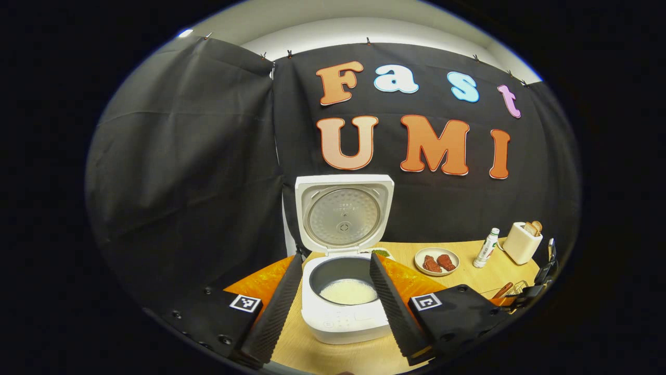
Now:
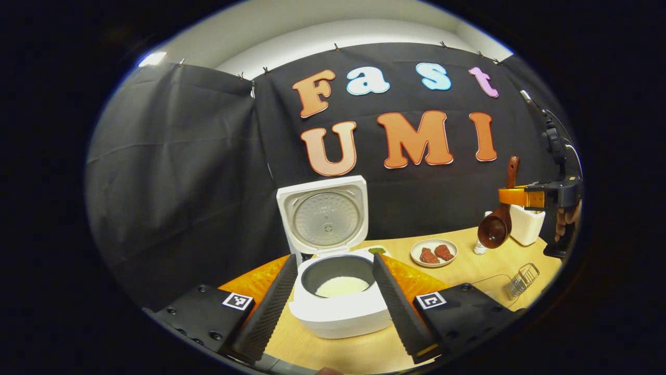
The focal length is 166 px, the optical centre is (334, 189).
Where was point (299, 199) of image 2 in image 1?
[320, 192]
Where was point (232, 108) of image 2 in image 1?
[249, 85]
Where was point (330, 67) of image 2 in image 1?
[359, 60]
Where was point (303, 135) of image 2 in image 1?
[319, 123]
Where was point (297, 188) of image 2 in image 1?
[319, 179]
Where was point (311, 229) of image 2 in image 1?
[326, 226]
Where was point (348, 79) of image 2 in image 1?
[377, 74]
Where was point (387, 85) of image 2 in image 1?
[416, 87]
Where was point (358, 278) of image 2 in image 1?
[366, 282]
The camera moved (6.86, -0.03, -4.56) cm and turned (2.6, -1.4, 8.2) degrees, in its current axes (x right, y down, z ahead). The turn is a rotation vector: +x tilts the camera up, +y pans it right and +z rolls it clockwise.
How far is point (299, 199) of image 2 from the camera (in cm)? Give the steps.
In image 1: (320, 192)
Lens distortion: small
Corrected for the turn = (320, 192) rotated by (-2.6, 1.4, -8.2) degrees = (325, 201)
Shift in x = 325 - 299 = 26 px
Pixels from centre = 325 - 334 = -9 px
Depth = (focal length * move right - pixels from centre * move ahead) / shift = (166 * 6.86 - (-9) * (-4.56)) / 26 = (1138.76 - 41.04) / 26 = 1097.72 / 26 = 42.2 cm
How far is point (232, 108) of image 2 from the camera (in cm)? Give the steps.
In image 1: (249, 85)
Lens distortion: too large to triangulate
Depth ≈ 76.9 cm
